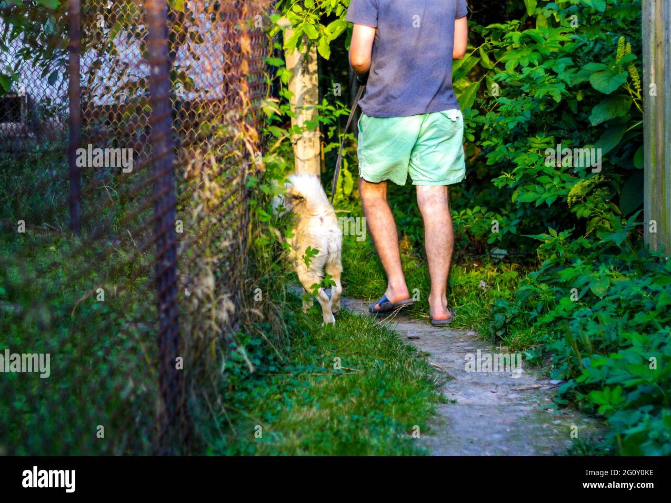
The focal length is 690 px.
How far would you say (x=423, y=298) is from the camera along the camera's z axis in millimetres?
4861

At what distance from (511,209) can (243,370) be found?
309 cm

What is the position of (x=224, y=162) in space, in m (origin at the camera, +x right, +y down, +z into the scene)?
(-0.50, -0.40, 3.12)

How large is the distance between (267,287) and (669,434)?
73.6 inches

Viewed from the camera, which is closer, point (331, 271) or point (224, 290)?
point (224, 290)

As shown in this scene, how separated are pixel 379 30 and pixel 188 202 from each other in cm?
167

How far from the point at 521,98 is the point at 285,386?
283cm

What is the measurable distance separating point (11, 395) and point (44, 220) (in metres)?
3.47

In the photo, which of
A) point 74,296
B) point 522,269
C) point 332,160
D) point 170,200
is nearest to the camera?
point 170,200

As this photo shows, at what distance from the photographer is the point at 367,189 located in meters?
4.60

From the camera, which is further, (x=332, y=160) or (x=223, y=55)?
(x=332, y=160)

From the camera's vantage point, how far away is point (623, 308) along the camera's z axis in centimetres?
353

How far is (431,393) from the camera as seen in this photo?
326cm

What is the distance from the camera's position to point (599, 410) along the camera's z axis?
270 centimetres

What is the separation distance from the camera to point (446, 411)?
123 inches

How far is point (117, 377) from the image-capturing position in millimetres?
2876

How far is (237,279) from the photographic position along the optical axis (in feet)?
10.1

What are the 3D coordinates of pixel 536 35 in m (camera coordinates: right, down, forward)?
(1.31, -1.41, 4.52)

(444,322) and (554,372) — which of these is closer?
(554,372)

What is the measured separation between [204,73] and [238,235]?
0.94m

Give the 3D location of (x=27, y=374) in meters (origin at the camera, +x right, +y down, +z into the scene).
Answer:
(-1.39, 0.55, 3.13)

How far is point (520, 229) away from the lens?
5417 millimetres

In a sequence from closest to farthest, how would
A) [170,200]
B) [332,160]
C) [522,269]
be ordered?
[170,200], [522,269], [332,160]
